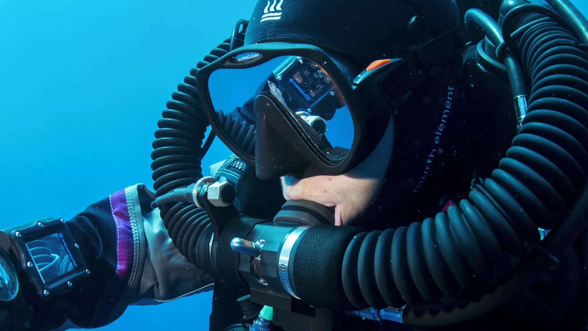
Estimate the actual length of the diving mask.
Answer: around 0.160 m
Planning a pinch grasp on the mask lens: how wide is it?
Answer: around 0.123 m
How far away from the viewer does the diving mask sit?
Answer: around 0.490 m
